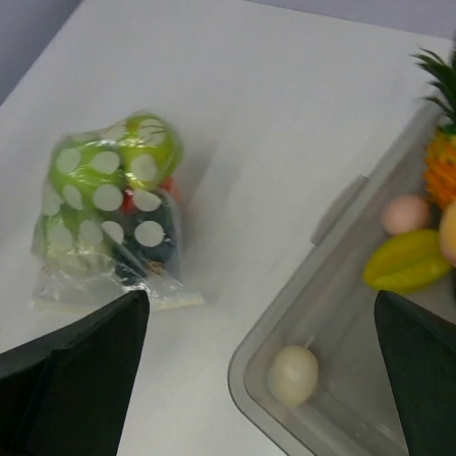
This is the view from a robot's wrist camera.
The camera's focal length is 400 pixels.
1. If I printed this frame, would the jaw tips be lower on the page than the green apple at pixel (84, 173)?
Yes.
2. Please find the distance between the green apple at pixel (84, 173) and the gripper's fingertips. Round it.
The fingertips are 34 cm from the green apple at pixel (84, 173).
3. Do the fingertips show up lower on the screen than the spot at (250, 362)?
No.
